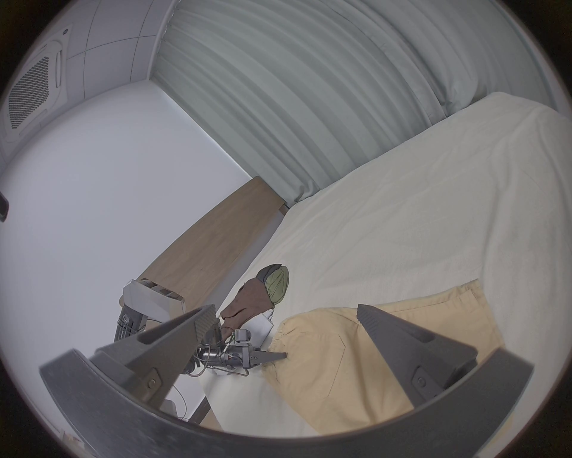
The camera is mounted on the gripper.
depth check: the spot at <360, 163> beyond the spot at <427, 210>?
Yes.
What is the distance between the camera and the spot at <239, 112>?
1103 millimetres.
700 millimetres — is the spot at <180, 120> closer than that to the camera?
No.
